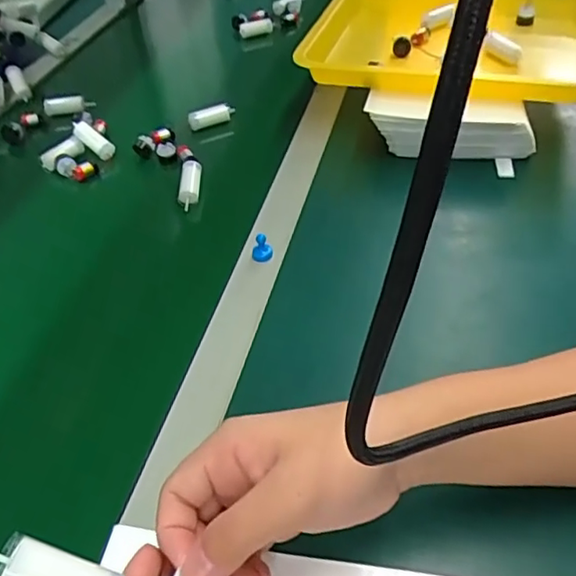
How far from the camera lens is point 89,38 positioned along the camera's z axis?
981mm

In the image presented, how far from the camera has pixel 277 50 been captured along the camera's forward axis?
3.249 ft

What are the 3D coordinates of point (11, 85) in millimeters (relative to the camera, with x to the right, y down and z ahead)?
(-398, -292, 834)

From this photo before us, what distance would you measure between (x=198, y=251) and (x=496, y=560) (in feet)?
1.698

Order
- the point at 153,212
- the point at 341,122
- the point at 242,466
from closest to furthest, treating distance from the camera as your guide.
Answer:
the point at 242,466 → the point at 341,122 → the point at 153,212

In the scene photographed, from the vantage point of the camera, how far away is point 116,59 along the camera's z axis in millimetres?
1082

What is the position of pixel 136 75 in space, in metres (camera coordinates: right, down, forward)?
(-0.303, -0.425, 1.159)

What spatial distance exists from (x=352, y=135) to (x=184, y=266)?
0.943 feet

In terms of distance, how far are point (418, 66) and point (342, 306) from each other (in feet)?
1.084

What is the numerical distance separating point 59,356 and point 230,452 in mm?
622

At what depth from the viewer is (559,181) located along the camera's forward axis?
0.605m

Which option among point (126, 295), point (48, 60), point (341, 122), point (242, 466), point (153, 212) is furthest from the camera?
point (48, 60)

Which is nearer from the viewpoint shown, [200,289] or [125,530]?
[125,530]

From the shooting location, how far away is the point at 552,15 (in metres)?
0.739

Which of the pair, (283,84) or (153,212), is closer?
(153,212)

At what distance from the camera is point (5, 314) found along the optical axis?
2.713 feet

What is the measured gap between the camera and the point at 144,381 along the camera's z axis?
82.7cm

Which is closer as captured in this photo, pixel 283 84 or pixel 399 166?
pixel 399 166

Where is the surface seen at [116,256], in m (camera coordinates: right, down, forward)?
(-0.233, -0.042, 0.787)

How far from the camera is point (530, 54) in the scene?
0.694 meters

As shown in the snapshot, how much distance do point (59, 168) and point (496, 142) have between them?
482 mm

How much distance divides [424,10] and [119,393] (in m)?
0.671

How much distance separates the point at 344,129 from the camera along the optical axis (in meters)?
0.612
